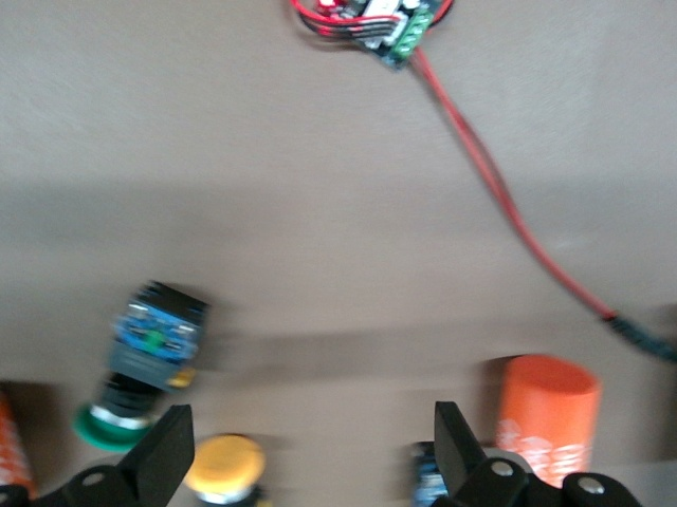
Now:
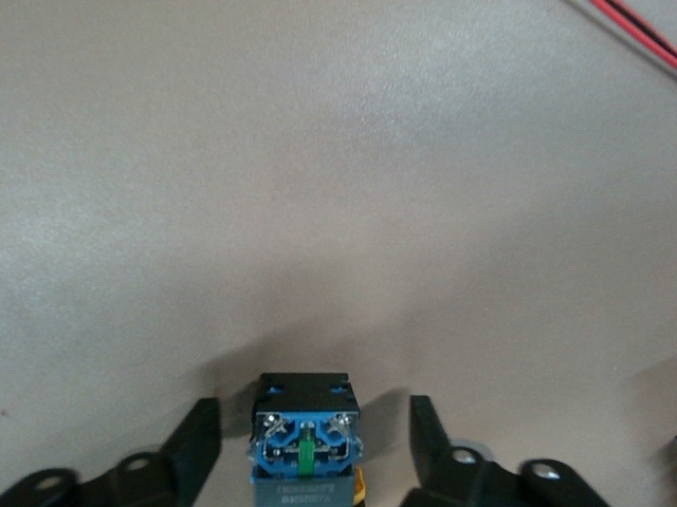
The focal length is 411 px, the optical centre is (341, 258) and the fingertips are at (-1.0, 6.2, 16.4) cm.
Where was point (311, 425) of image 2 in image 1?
[166, 323]
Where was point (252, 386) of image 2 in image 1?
[139, 284]
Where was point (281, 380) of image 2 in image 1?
[160, 289]
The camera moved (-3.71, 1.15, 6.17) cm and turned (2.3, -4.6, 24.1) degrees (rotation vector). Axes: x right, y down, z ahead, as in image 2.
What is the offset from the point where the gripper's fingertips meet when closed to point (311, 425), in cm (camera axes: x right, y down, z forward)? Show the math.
In image 1: (166, 323)
Lens distortion: small
With the camera's turn undone = (166, 323) rotated by (-2.3, 4.6, -24.1) degrees = (245, 396)
Parallax in x = 245 - 311 = -66 px
Pixels from centre = 245 - 341 = -96 px
Depth = (focal length * move right - pixels from centre * move ahead) / parallax = (411 * (-3.71) - (-96) * 6.17) / (-66) = (-1524.81 - (-592.32)) / (-66) = -932.49 / (-66) = 14.1 cm
Right of the camera = (x - centre x) * depth / focal length = (311 - 341) * 14.1 / 411 = -1.0 cm
Down from the camera = (y - centre y) * depth / focal length = (425 - 258) * 14.1 / 411 = 5.7 cm
From the fingertips = (right, down, depth) - fingertips = (-1.0, 5.7, 14.1) - (-1.0, 6.2, 16.4) = (0.0, -0.5, -2.3) cm
Is that point where the fingertips would close? yes
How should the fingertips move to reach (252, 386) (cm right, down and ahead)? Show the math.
In image 1: (139, 284)
Lens distortion: small
With the camera's turn undone = (139, 284) rotated by (-2.3, 4.6, -24.1) degrees = (207, 371)
Parallax in x = 207 - 252 = -45 px
Pixels from centre = 207 - 341 = -134 px
Depth = (focal length * move right - pixels from centre * move ahead) / parallax = (411 * (-3.71) - (-134) * 6.17) / (-45) = (-1524.81 - (-826.78)) / (-45) = -698.03 / (-45) = 15.5 cm
Right of the camera = (x - centre x) * depth / focal length = (252 - 341) * 15.5 / 411 = -3.4 cm
Down from the camera = (y - centre y) * depth / focal length = (386 - 258) * 15.5 / 411 = 4.8 cm
From the fingertips = (right, down, depth) - fingertips = (-3.4, 4.8, 15.5) - (-1.0, 6.2, 16.4) = (-2.4, -1.4, -0.9) cm
Is that point where the fingertips would close? maybe
